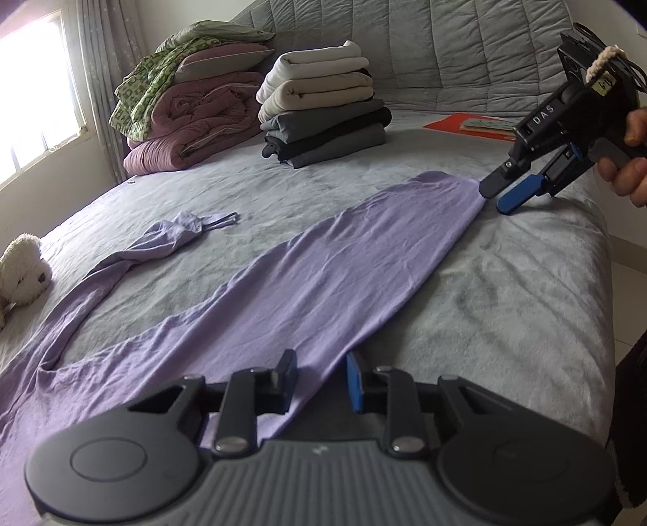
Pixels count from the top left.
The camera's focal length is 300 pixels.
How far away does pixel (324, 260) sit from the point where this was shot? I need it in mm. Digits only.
235
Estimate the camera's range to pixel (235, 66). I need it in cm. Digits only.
89.6
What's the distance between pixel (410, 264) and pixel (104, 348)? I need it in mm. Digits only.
263
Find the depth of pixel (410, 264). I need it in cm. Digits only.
20.8
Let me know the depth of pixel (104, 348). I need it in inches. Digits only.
8.4
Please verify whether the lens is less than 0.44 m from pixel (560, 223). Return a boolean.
true
